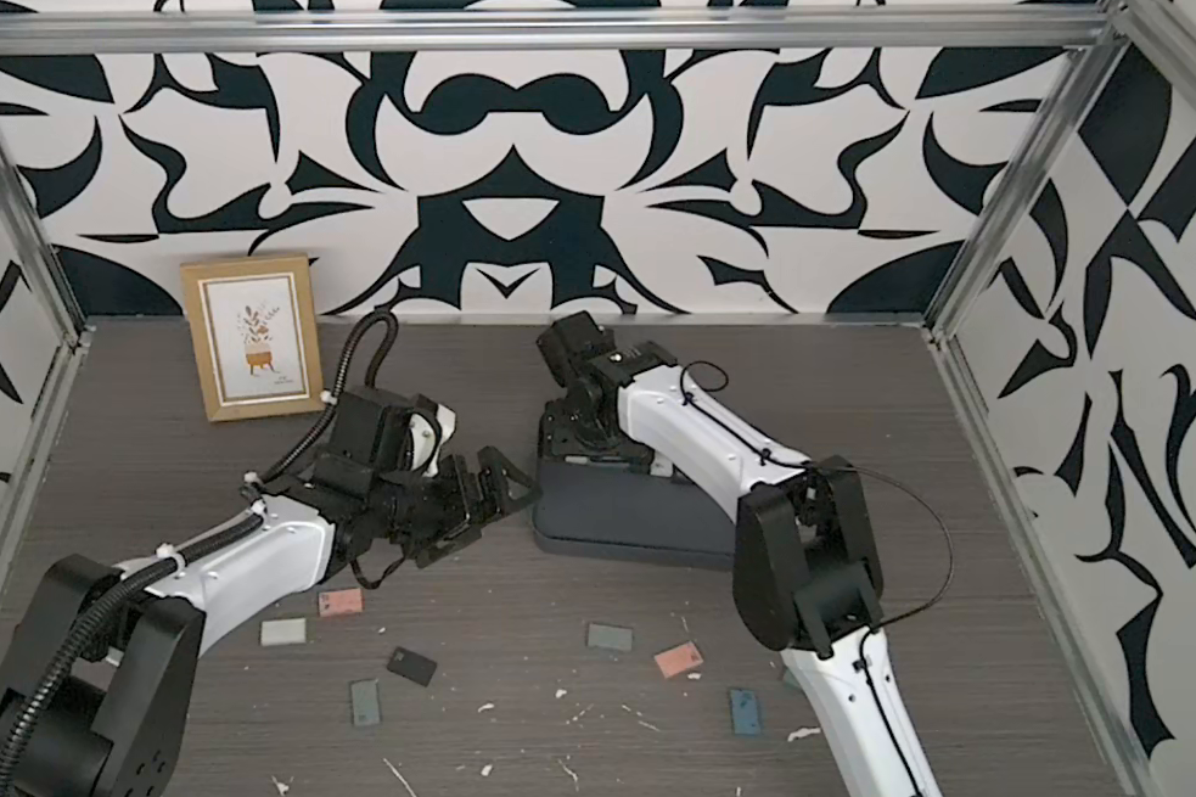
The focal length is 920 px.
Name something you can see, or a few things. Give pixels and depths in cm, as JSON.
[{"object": "black eraser", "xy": [411, 666], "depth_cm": 93.0}, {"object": "pink eraser", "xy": [669, 663], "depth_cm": 92.7}, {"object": "grey eraser", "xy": [364, 695], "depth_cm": 90.1}, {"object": "blue eraser", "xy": [744, 702], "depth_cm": 89.5}, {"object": "wooden picture frame", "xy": [258, 338], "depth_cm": 108.1}]
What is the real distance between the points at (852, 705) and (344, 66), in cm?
78.9
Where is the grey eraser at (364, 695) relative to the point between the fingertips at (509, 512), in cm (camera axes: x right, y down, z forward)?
-14.1, 17.9, 0.4
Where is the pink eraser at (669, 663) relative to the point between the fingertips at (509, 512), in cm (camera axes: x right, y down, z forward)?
16.3, 15.4, 2.9
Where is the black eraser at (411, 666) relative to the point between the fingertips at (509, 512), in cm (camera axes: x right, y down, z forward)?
-9.7, 15.8, 3.3
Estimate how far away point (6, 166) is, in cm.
106.6
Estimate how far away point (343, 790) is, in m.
0.858
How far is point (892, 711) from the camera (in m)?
0.672
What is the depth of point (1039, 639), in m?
0.958
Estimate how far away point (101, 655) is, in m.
0.529
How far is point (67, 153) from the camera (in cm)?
107.2
